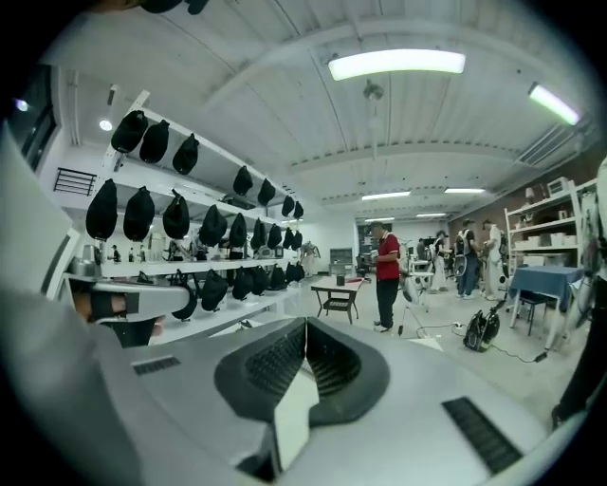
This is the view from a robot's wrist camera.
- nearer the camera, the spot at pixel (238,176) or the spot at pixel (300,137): The spot at pixel (238,176).
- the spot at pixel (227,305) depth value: 1.09 m.
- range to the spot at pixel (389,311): 1.74 m.
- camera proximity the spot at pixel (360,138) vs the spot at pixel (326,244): The spot at pixel (360,138).
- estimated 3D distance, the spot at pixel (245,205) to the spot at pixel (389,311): 2.27 m.
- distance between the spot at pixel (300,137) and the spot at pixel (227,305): 2.47 m.
